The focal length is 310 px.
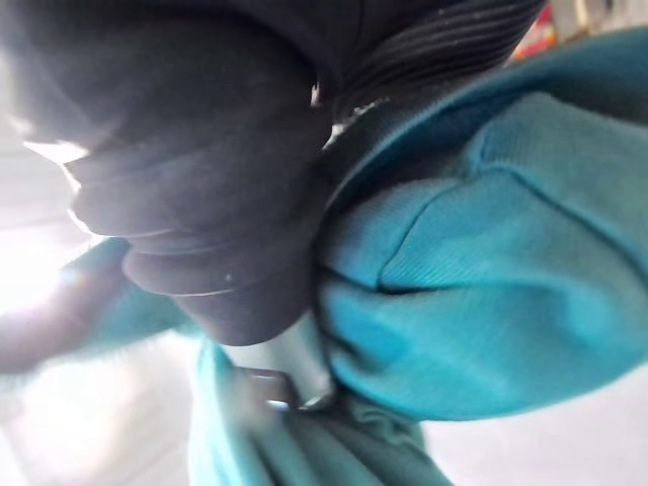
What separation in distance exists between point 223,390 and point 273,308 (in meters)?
0.024

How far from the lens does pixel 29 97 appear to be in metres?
0.039

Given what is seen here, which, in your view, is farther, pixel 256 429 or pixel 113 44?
pixel 256 429

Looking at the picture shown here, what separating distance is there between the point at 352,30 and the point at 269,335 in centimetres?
6.9

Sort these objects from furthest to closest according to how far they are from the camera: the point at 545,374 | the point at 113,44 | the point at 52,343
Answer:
the point at 52,343
the point at 545,374
the point at 113,44

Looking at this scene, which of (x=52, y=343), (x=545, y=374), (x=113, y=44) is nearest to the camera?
(x=113, y=44)

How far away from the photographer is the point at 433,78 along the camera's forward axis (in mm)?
100

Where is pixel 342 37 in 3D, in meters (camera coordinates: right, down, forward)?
(0.005, -0.045, 0.063)

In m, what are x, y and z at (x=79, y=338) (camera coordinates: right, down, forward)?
(-0.070, 0.025, 0.090)

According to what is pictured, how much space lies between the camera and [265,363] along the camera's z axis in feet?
0.236

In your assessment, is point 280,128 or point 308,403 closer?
point 280,128

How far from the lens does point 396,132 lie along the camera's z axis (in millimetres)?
63

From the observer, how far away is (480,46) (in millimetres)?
90

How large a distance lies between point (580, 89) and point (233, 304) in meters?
0.085

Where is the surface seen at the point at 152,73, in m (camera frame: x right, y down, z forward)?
(-0.022, -0.025, 0.041)

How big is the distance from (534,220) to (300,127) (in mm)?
46

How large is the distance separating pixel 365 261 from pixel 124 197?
46mm

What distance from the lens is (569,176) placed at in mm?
55

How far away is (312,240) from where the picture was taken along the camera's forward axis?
2.59 inches

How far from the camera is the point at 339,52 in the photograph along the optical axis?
0.064 meters

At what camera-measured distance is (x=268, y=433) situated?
7.0 centimetres
